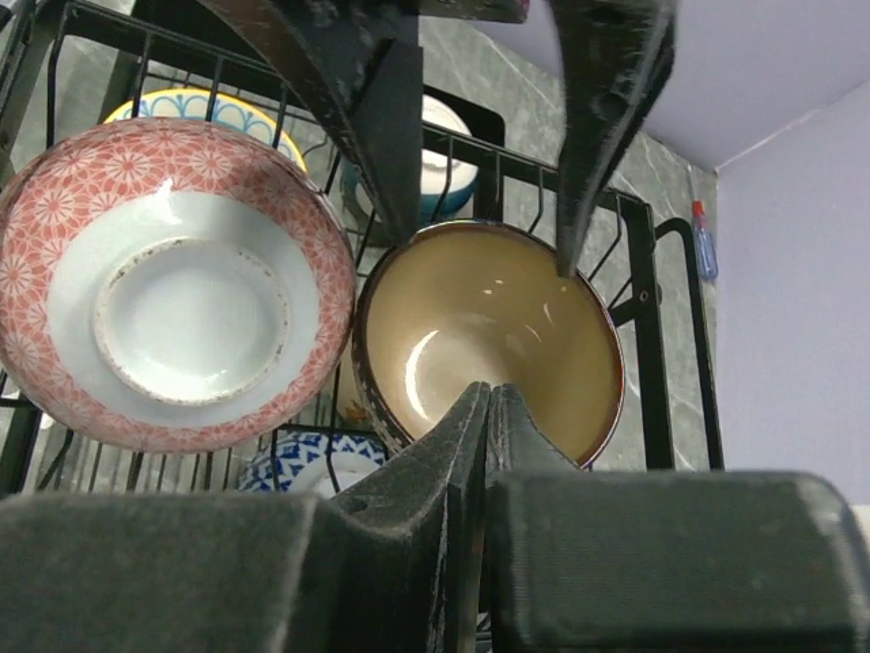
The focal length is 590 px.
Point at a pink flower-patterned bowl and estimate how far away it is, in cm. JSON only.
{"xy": [166, 275], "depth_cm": 15.7}
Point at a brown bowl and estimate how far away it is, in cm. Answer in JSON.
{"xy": [469, 313], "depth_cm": 25.4}
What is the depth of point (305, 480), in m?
0.35
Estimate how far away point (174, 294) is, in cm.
15.9
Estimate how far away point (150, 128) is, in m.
0.18
